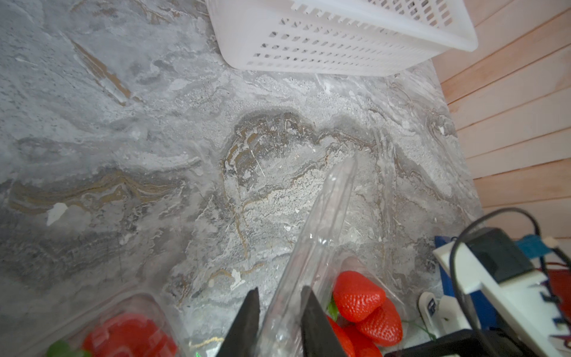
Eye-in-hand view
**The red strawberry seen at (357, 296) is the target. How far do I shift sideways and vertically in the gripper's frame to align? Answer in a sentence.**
Aligning the claw with the red strawberry seen at (357, 296) in the end effector's frame takes 6.2 centimetres right and 6.1 centimetres down.

